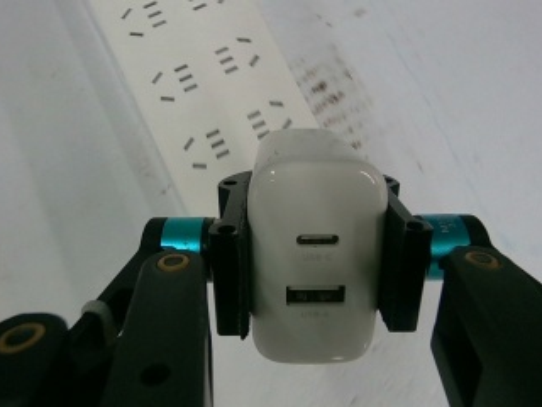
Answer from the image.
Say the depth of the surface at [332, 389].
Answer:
around 22.3 cm
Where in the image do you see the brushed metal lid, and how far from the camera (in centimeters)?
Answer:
I don't see the brushed metal lid anywhere in the frame.
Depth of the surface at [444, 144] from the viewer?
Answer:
around 24.6 cm
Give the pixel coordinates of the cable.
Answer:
I can't see the cable here.
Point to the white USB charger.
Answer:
[315, 280]
